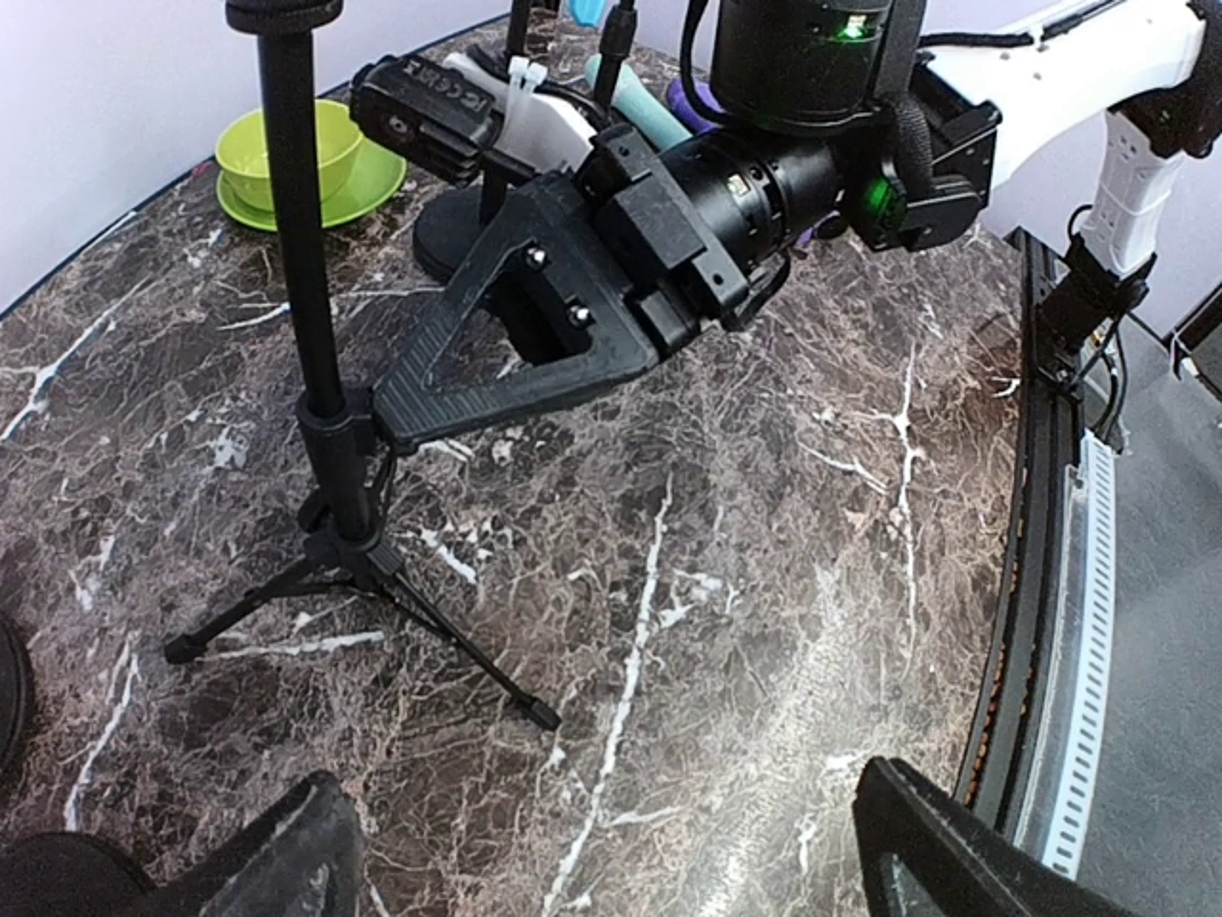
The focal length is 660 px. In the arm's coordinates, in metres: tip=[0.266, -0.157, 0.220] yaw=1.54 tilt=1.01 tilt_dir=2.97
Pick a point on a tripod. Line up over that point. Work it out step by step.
Tripod: at (340, 516)
Spot straight below the gripper: (509, 829)
Offset right in the image ≈ -0.072 m
Offset up in the image ≈ 0.098 m
Image right, in the arm's axes = (cos(yaw), sin(yaw)) = (cos(1.54), sin(1.54)) = (0.031, 1.000)
Image up, in the arm's axes = (-sin(yaw), cos(yaw)) = (-1.000, 0.031)
Move = offset right × image right + offset up × image up = -0.072 × (0.031, 1.000) + 0.098 × (-1.000, 0.031) = (-0.100, -0.069) m
Target = tip + move = (0.266, -0.157) + (-0.100, -0.069) = (0.166, -0.226) m
Distance to move = √((-0.100)² + (-0.069)²) = 0.121 m
Lined up before the move (within 0.02 m)? 0.121 ≥ 0.02, so no
